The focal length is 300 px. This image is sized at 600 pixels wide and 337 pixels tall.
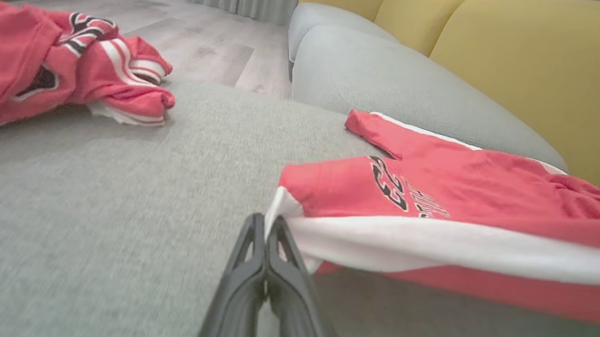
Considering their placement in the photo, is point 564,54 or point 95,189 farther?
point 564,54

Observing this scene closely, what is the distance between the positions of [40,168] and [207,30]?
244.1 centimetres

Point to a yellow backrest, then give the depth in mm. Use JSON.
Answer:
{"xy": [549, 55], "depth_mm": 906}

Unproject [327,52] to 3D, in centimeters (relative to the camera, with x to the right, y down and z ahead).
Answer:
(8.1, -35.8, 99.0)

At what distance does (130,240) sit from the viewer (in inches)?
5.68

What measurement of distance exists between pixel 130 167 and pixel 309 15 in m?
1.918

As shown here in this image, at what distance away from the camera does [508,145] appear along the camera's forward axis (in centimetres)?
64.9

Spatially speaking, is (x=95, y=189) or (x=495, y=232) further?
(x=95, y=189)

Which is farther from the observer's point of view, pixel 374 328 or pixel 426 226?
pixel 374 328

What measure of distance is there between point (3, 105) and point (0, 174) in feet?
0.165

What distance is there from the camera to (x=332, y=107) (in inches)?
25.35

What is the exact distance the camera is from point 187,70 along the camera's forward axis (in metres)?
1.470

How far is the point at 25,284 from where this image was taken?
0.368 feet

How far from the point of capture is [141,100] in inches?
8.49

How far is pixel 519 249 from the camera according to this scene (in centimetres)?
11.8

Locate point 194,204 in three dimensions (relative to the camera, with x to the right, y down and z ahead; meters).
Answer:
(-0.063, 0.022, 0.177)

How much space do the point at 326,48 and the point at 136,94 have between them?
2.963 ft

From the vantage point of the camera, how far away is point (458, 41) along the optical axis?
138.2 centimetres
